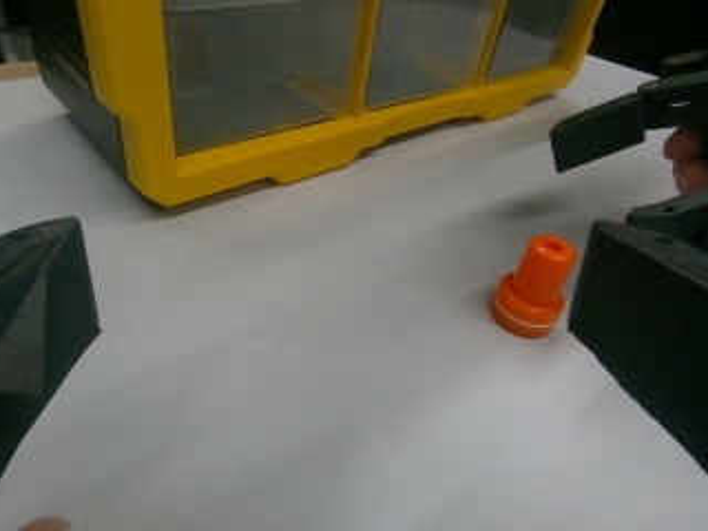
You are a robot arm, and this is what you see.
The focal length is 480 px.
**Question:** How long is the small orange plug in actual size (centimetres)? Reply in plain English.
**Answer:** I'd put the small orange plug at 4 cm.

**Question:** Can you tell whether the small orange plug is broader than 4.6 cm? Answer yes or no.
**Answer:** No.

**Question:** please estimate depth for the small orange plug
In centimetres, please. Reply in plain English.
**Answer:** Its depth is about 19 cm.

